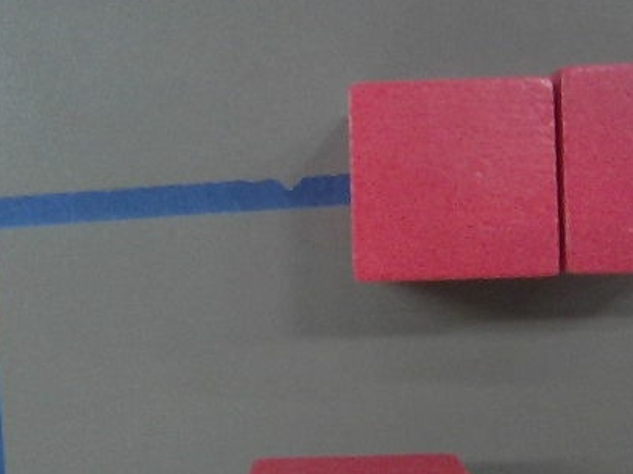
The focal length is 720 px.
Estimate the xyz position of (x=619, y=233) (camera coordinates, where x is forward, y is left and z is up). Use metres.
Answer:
(0.177, -0.074, 0.001)

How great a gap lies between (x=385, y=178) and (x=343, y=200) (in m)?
0.05

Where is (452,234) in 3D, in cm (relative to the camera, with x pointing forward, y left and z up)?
(17.9, -3.4, 0.1)

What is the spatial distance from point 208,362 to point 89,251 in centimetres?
5.2

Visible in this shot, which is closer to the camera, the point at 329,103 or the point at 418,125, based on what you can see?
the point at 418,125

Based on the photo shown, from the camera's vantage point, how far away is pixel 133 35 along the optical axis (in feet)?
0.76

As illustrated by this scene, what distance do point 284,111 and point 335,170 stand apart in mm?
25

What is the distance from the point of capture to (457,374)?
231 mm

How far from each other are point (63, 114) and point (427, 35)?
120 millimetres

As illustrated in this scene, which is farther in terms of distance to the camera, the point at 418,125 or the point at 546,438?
the point at 546,438

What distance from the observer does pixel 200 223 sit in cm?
23.2

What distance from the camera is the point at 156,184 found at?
0.762 ft

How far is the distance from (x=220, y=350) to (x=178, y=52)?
97 millimetres

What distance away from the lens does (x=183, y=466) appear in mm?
235

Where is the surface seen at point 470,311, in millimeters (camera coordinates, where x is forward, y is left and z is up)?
(230, -49, -23)

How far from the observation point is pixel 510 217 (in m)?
0.18

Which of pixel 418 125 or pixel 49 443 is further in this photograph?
pixel 49 443

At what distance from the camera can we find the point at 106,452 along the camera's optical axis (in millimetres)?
235

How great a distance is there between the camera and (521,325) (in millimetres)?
229

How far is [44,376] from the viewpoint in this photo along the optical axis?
0.23 metres
